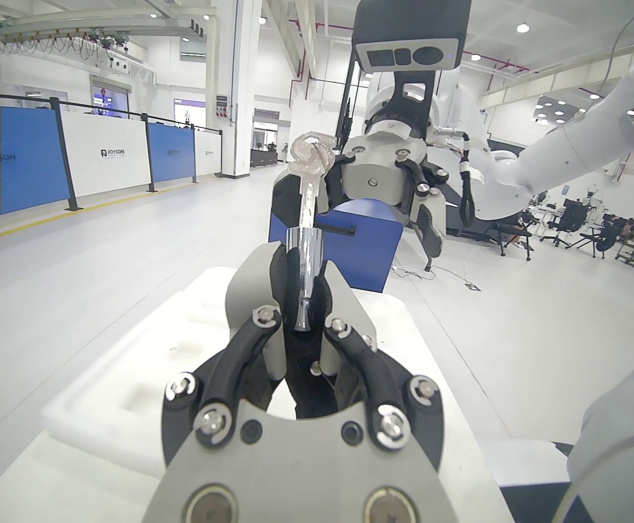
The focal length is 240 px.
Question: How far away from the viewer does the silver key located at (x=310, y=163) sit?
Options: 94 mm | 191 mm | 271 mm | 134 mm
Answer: 134 mm

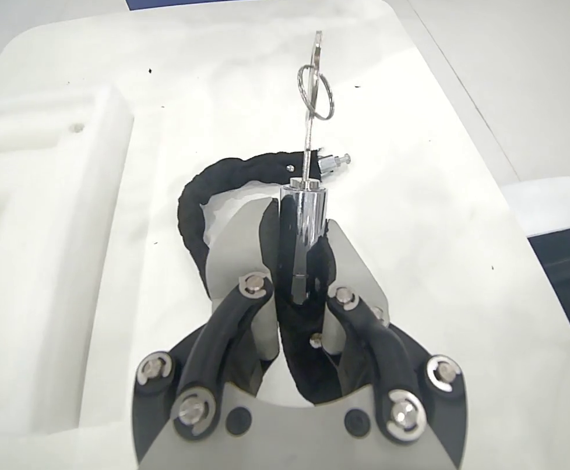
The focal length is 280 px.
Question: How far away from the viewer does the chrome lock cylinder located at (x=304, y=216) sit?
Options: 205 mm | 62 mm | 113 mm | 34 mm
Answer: 113 mm

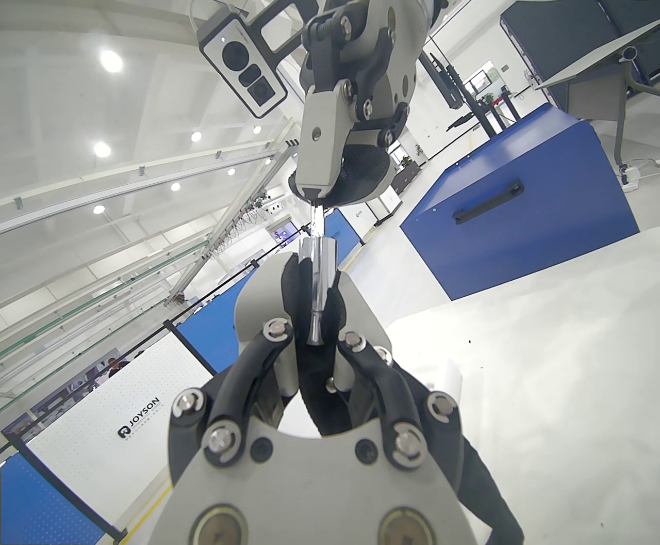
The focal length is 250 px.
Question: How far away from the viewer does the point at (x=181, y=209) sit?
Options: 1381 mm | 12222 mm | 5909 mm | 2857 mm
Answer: 5909 mm

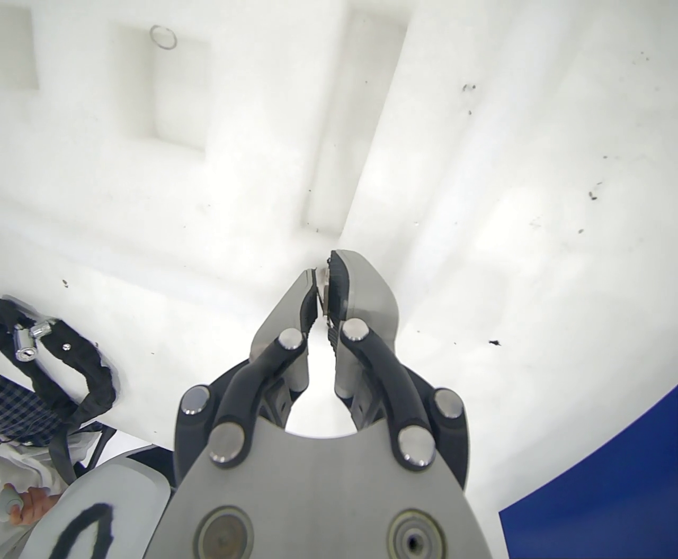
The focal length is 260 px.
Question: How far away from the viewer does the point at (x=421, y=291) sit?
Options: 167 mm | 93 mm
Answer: 167 mm

